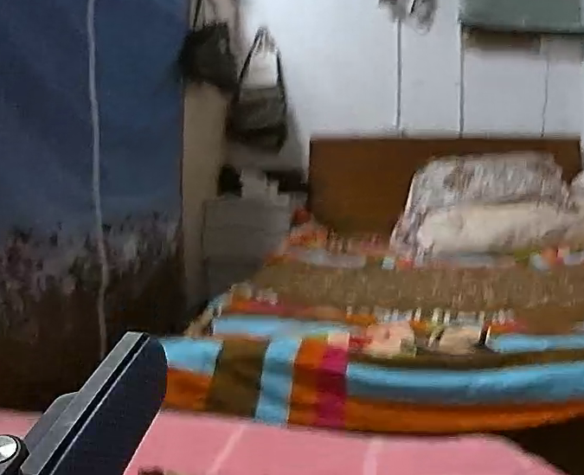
Would you say the spot at [42, 435] sits under 0.6 feet away from the camera?
1: Yes 2: No
1
What is the depth value of the spot at [159, 215]?
1: 9.6 feet 2: 6.1 feet
2
What's the straight distance from the spot at [572, 253] over to the spot at [159, 215]?
1: 5.2 feet 2: 8.4 feet 3: 1.9 feet 4: 3.2 feet
1
What depth does the camera see the spot at [330, 9] at?
1: 8.8 feet 2: 17.1 feet
1
Which is the more faraway one, the spot at [472, 91] or the spot at [471, 230]?
1: the spot at [471, 230] 2: the spot at [472, 91]
2
Seen from the camera, which is farther off, the spot at [572, 253] or the spot at [341, 217]?
1: the spot at [572, 253] 2: the spot at [341, 217]
2
Please give distance of the spot at [471, 230] from the spot at [472, 91].
1: 1.0 feet 2: 1.4 feet 3: 3.1 feet 4: 2.1 feet
3
